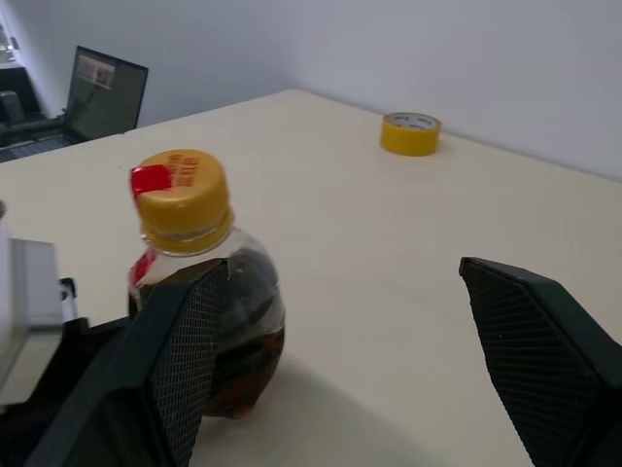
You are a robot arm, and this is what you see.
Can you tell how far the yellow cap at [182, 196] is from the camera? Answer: Maybe 0.116 m.
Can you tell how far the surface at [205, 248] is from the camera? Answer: Maybe 0.129 m.
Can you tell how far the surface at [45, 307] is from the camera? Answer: Maybe 0.110 m.
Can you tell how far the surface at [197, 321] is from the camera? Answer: Maybe 0.080 m.
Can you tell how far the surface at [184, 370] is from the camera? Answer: Maybe 0.071 m.
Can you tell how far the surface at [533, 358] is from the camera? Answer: Maybe 0.072 m.
